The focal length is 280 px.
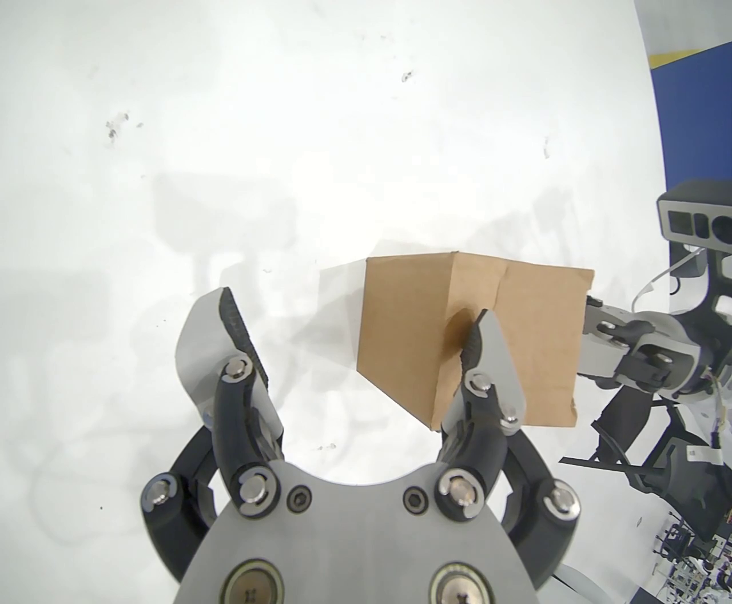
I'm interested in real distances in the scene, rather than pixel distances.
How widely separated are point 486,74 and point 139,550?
412 mm

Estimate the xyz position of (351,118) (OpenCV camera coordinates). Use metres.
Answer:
(-0.003, -0.120, 0.169)

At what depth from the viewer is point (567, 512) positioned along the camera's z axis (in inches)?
2.53

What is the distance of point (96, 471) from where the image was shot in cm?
13.6

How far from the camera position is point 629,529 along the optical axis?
311.9 centimetres

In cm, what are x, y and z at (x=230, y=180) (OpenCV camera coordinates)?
(-6.8, -7.0, 14.5)

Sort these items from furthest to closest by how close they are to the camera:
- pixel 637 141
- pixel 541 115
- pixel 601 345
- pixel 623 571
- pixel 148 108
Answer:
pixel 623 571
pixel 637 141
pixel 541 115
pixel 601 345
pixel 148 108

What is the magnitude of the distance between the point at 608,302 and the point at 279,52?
1.434 feet

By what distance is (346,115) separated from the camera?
16.7 cm

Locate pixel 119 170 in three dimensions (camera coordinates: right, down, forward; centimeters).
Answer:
(-11.4, -6.7, 12.4)

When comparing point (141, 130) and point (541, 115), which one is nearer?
point (141, 130)

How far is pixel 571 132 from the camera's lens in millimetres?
260

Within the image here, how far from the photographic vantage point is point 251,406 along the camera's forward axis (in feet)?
0.261

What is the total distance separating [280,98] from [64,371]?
0.182m

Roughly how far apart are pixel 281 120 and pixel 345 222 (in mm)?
67

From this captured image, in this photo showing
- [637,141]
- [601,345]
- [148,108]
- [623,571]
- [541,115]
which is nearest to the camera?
[148,108]

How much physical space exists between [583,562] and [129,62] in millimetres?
4538

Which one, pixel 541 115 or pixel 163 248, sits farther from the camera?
pixel 541 115

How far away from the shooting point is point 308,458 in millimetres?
189

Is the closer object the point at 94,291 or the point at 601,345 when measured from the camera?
the point at 94,291

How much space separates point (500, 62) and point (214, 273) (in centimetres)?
27.6

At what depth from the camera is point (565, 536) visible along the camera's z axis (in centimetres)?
6.1

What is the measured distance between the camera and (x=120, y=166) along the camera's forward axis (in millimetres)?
124
